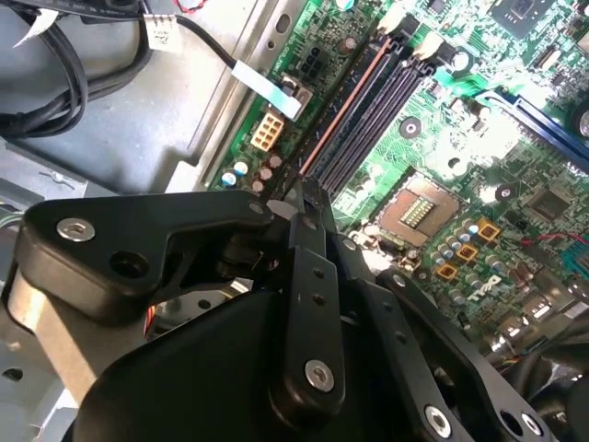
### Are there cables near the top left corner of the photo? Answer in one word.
Yes

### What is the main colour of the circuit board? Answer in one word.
Green

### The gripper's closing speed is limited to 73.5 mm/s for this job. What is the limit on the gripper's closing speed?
The gripper's closing speed is limited to 73.5 mm/s.

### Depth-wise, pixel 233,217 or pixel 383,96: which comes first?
Pixel 233,217

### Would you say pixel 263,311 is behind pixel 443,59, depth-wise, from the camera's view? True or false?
False

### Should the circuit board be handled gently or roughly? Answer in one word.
Gently

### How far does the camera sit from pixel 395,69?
Approximately 18 centimetres

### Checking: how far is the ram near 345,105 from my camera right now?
Approximately 16 centimetres

